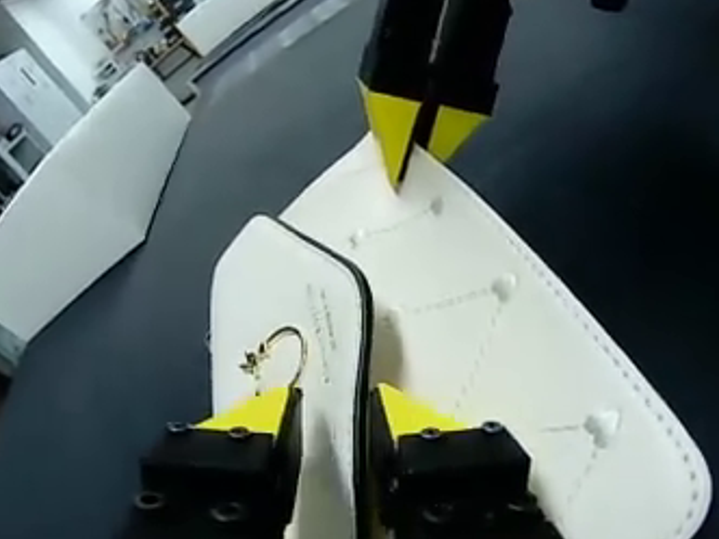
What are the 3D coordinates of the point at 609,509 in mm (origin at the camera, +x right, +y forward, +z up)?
(56, 82, -55)

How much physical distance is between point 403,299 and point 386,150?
2.53 inches

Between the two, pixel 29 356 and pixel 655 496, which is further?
pixel 29 356

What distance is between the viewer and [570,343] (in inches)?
3.91

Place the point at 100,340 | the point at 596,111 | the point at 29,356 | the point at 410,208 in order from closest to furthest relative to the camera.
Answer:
the point at 410,208 < the point at 596,111 < the point at 100,340 < the point at 29,356

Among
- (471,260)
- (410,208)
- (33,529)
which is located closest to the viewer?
(471,260)

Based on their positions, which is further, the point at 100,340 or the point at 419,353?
the point at 100,340

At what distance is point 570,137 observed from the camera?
0.22 meters

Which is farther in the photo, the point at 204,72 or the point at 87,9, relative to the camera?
the point at 87,9

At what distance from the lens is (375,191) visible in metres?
0.19

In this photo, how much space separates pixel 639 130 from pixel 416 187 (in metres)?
0.13

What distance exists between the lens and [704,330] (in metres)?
0.13

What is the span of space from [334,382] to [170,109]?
0.72m

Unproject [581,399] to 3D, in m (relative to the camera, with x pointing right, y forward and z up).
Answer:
(0.049, 0.091, -0.030)

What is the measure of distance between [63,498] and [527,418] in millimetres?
351

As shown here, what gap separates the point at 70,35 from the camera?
4.35 meters

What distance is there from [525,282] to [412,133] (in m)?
0.08

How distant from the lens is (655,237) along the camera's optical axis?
0.16m

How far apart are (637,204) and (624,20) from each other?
0.18 m

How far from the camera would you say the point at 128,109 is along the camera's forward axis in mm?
582

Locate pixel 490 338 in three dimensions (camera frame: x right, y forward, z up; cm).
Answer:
(3.4, 11.5, -1.8)

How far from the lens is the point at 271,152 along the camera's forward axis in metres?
0.44

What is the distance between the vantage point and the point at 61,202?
43.6cm
